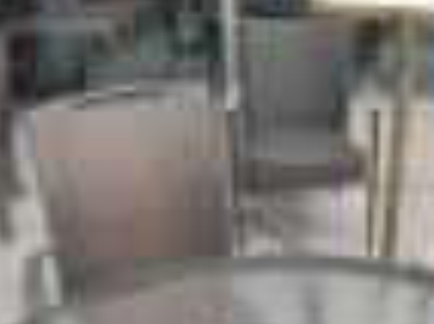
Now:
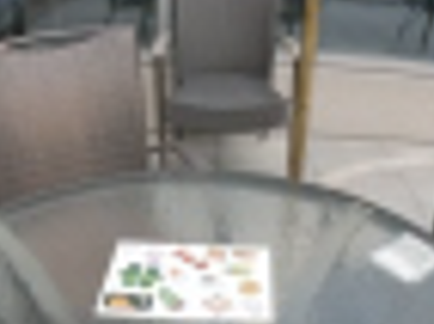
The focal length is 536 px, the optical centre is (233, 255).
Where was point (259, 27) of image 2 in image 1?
[333, 76]
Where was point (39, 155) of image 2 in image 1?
[109, 223]
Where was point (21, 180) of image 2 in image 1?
[90, 248]
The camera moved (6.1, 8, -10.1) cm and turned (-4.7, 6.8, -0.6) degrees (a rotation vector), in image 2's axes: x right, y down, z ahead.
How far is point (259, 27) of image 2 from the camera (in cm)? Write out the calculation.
Match in image 1: (333, 76)
Lens distortion: too large to triangulate
Depth by eye ≈ 248.1 cm
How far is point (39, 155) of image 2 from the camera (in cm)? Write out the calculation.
Match in image 1: (109, 223)
Lens distortion: too large to triangulate
Depth by eye ≈ 141.9 cm
